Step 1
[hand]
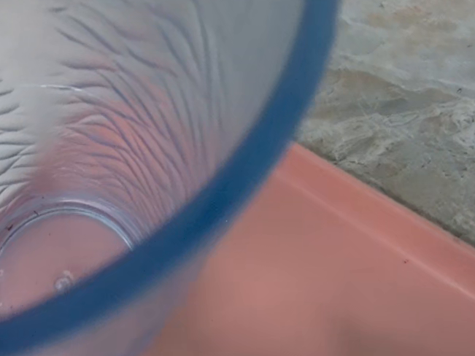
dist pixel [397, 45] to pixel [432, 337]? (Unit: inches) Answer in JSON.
{"answer_in": 4.4}
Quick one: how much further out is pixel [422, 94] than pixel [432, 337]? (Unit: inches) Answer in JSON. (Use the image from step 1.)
{"answer_in": 1.7}
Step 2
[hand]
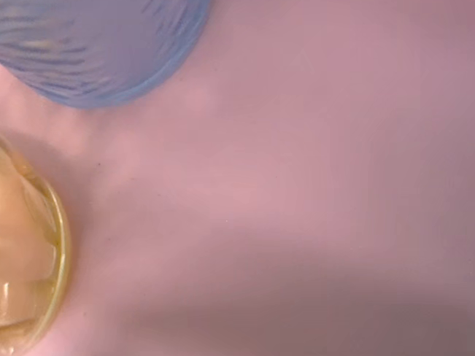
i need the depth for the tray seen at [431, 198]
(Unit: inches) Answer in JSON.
{"answer_in": 5.4}
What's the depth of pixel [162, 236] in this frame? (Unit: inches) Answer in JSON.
{"answer_in": 5.3}
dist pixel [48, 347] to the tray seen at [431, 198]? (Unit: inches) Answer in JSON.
{"answer_in": 4.0}
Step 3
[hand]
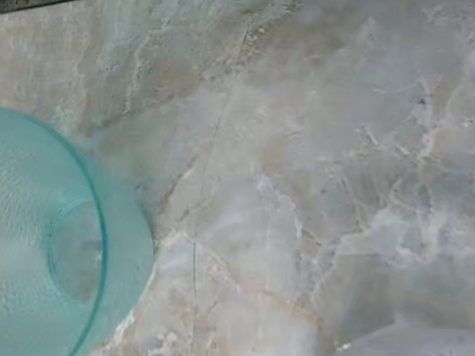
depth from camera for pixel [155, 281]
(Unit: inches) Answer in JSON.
{"answer_in": 9.4}
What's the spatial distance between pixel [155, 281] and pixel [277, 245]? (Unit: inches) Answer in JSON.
{"answer_in": 2.3}
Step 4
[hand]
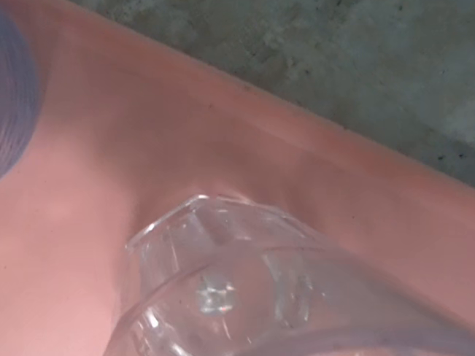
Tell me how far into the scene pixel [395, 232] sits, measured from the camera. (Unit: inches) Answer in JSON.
{"answer_in": 7.1}
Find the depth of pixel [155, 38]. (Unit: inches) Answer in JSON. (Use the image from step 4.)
{"answer_in": 6.4}
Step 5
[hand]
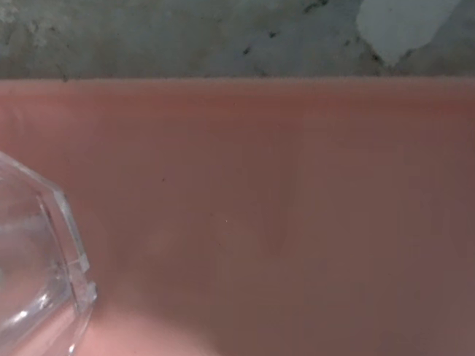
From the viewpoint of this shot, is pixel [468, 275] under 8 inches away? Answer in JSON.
{"answer": true}
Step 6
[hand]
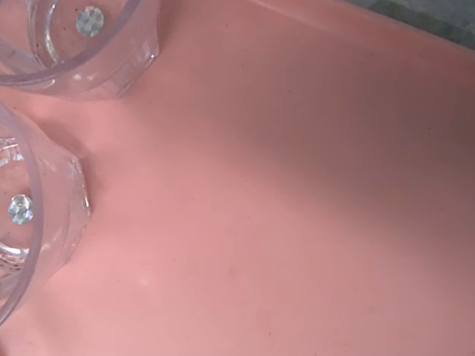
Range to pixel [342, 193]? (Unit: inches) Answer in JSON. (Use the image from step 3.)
{"answer_in": 9.6}
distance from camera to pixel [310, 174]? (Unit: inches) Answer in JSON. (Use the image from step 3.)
{"answer_in": 9.7}
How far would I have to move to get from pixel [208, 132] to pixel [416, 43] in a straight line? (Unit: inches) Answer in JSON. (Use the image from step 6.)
{"answer_in": 3.4}
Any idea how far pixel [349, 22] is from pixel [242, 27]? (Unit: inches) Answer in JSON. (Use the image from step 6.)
{"answer_in": 1.7}
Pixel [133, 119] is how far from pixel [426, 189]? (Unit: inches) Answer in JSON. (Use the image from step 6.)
{"answer_in": 4.8}
